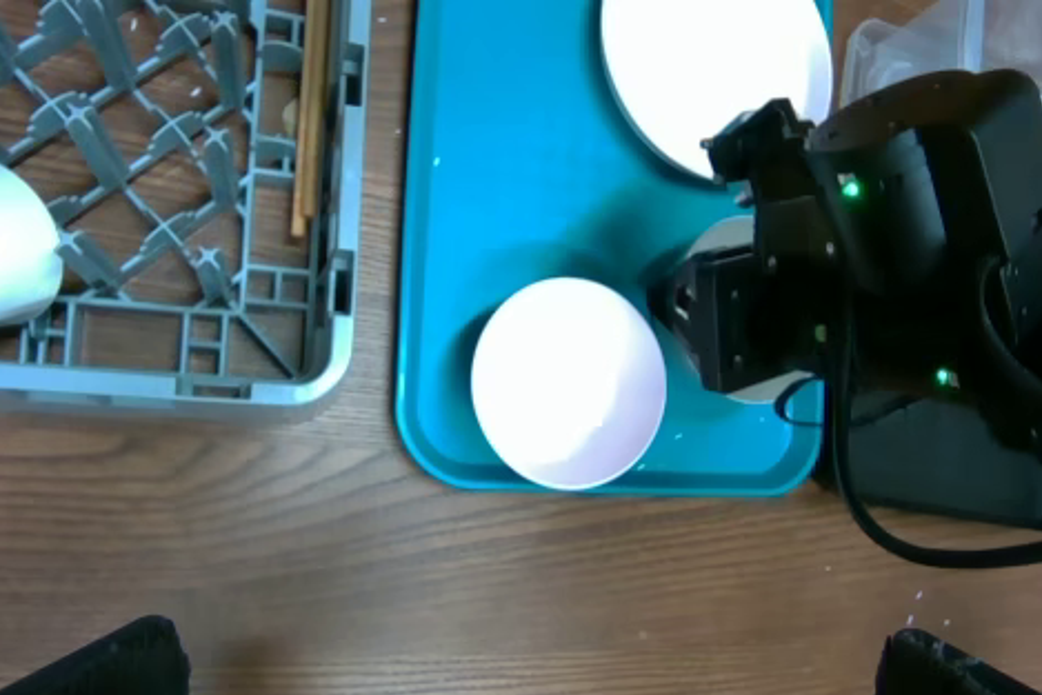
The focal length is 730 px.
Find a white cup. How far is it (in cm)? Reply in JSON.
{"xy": [567, 363], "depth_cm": 43.6}
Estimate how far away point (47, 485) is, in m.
0.36
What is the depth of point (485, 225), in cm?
44.8
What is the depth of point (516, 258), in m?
0.45
